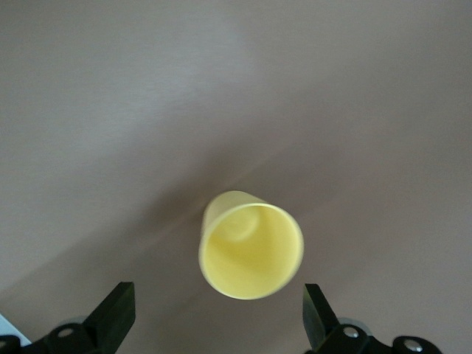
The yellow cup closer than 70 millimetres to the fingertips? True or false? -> false
